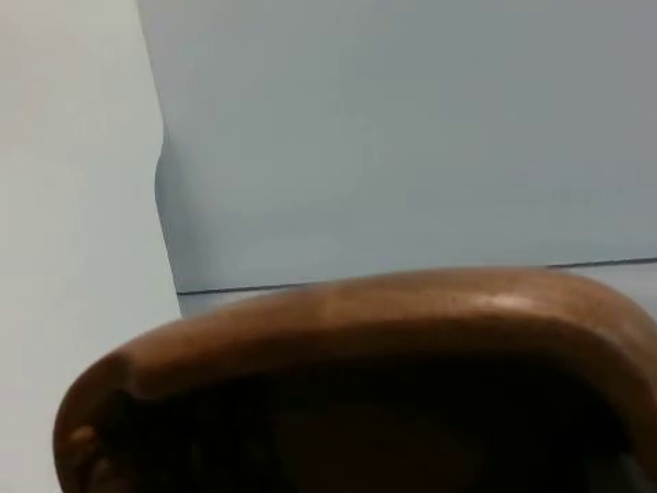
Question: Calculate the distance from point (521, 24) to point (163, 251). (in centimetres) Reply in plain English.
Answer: Between point (521, 24) and point (163, 251), the distance is 30.0 cm.

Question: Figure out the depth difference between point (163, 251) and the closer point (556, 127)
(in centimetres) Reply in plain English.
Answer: Measured from the camera, point (163, 251) sits behind point (556, 127) by 9.3 cm.

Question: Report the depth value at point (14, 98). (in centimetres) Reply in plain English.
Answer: In this image, the depth of point (14, 98) is roughly 51.7 cm.

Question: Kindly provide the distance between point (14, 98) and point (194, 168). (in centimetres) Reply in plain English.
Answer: Point (14, 98) and point (194, 168) sit about 15.4 cm from each other.

